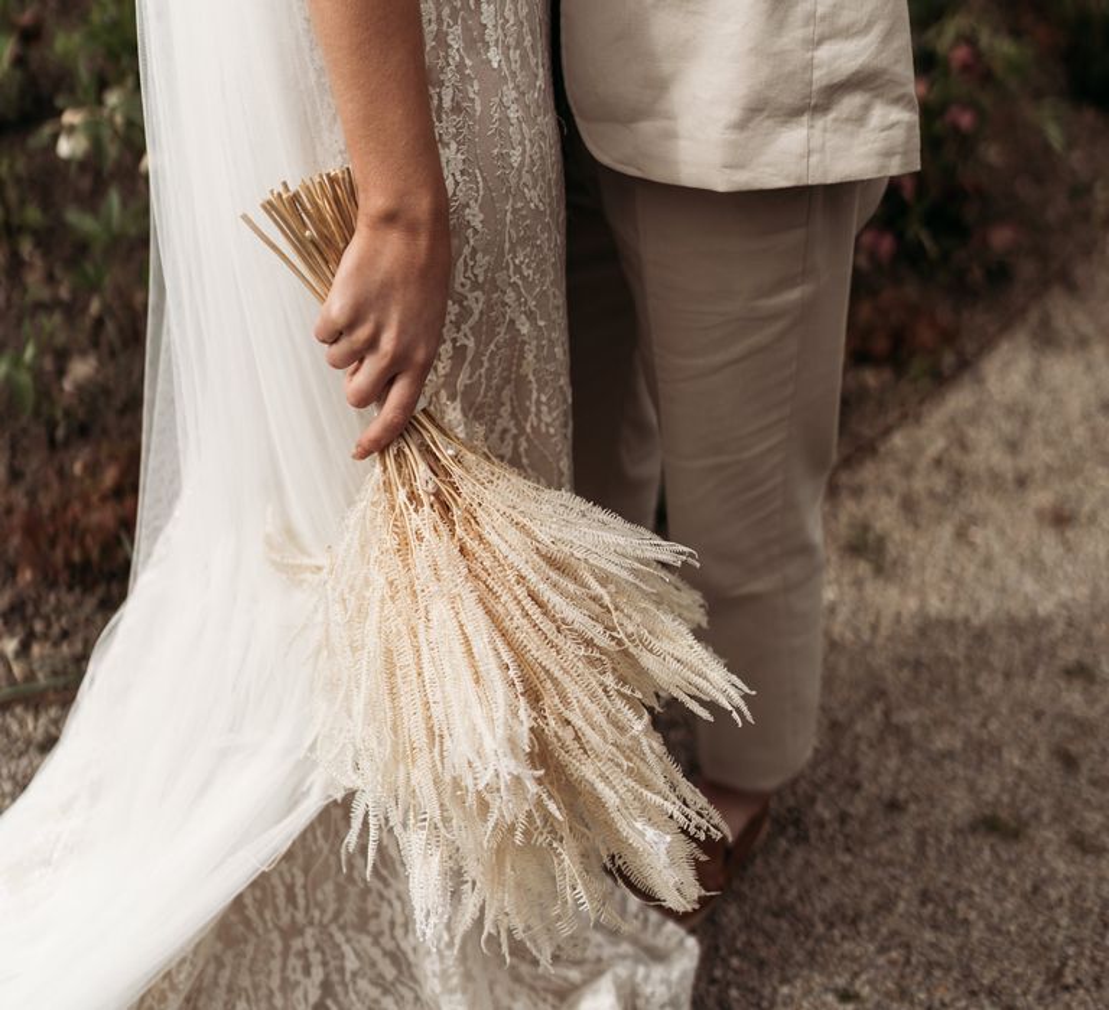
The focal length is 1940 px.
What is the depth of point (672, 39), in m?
1.27
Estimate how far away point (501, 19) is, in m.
1.23
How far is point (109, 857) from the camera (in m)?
1.37
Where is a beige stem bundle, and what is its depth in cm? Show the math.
Location: (503, 674)
Endpoints: (312, 178), (607, 922)
Apparent span = sqrt((607 - 312)**2 + (922 - 178)**2) = 800 px
True span ~ 51.0 cm
Depth = focal length * true span / apparent span = 1940 * 51.0 / 800 = 123.7 cm
